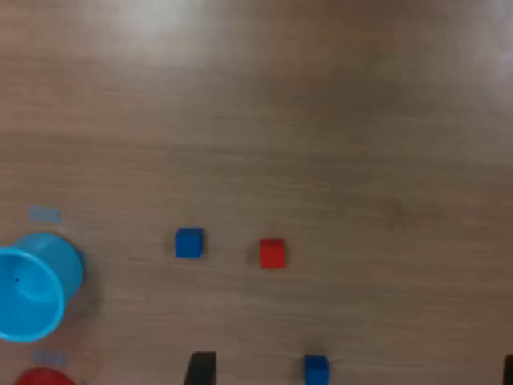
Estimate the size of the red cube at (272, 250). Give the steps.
True size ≈ 3.1 cm
Opposite edges: (272, 239), (272, 268)
Size in the image = 268 - 239 = 29 px
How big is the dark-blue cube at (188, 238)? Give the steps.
True size ≈ 3.3 cm
Opposite edges: (188, 228), (188, 258)
Size in the image = 258 - 228 = 30 px
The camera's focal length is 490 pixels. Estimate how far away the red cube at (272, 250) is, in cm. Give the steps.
Depth = focal length × true size / size in the image = 490 × 3.1 / 29 = 52.4 cm
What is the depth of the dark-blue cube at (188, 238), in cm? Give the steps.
Depth = focal length × true size / size in the image = 490 × 3.3 / 30 = 53.9 cm
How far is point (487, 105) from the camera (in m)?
0.497
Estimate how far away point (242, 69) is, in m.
0.494
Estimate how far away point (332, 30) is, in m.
0.484
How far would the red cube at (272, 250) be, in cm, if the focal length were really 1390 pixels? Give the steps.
Depth = focal length × true size / size in the image = 1390 × 3.1 / 29 = 148.6 cm
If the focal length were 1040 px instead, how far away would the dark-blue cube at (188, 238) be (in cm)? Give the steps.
Depth = focal length × true size / size in the image = 1040 × 3.3 / 30 = 114.4 cm
